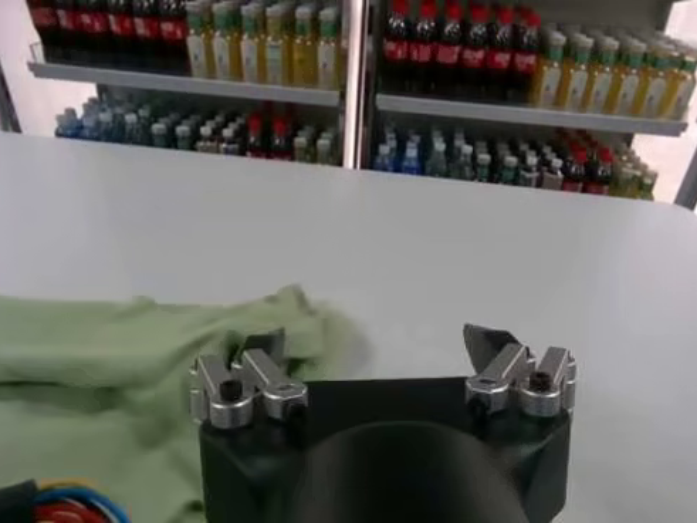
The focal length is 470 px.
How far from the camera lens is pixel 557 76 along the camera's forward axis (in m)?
1.24

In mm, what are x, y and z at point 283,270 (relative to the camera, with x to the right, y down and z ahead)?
(-55, 8, 406)

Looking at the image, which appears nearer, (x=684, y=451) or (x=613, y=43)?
(x=684, y=451)

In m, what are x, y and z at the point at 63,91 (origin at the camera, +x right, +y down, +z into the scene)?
(-1.255, -0.748, 2.183)

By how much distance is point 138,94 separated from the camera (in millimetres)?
1668

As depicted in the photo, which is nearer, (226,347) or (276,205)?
(226,347)

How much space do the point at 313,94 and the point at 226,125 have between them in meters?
0.36

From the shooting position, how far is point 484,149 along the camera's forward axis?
141.9 centimetres

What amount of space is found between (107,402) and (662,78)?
4.818ft

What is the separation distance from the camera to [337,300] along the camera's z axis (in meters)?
0.37

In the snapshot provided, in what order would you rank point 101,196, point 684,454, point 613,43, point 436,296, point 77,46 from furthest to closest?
point 77,46 → point 613,43 → point 101,196 → point 436,296 → point 684,454

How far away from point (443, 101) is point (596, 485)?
3.870 ft

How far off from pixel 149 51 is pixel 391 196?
115.4 cm

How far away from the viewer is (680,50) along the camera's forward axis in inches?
47.22

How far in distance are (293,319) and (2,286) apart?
22.6 centimetres

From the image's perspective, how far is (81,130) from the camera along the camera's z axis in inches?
58.68

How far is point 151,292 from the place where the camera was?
1.222ft

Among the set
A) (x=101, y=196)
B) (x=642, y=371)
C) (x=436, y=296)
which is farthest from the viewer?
(x=101, y=196)

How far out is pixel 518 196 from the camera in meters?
0.56

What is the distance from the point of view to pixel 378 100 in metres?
1.30

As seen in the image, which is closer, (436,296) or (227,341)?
(227,341)

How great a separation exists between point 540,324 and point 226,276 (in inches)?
10.05

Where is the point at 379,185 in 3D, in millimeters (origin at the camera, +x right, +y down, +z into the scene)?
(39, -92, 570)
